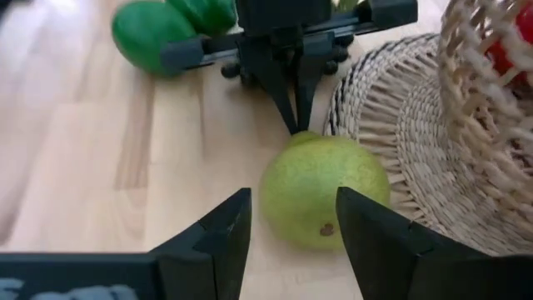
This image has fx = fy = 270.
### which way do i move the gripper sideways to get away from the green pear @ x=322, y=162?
left

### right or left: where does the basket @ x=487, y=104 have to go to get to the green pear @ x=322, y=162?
left

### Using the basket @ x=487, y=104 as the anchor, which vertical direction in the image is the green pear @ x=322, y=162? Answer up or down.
down

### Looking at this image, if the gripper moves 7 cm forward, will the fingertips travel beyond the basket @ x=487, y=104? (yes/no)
yes

